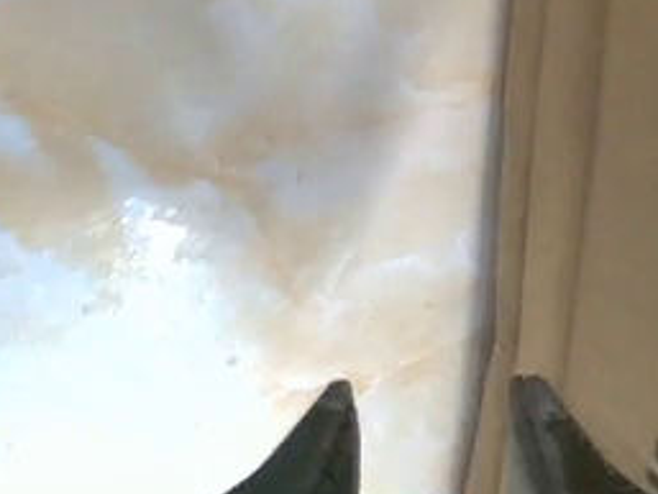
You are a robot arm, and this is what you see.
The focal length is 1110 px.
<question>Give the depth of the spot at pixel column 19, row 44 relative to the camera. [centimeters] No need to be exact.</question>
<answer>14 centimeters</answer>
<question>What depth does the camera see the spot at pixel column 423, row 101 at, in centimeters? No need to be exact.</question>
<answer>18 centimeters</answer>
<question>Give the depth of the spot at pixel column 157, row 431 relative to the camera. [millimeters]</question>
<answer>186 millimeters</answer>
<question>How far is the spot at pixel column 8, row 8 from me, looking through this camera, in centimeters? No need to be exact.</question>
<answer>14 centimeters</answer>
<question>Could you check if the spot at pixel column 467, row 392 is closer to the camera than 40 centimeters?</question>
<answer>yep</answer>
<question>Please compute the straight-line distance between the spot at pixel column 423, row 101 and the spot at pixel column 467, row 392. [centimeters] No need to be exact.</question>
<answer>7 centimeters</answer>
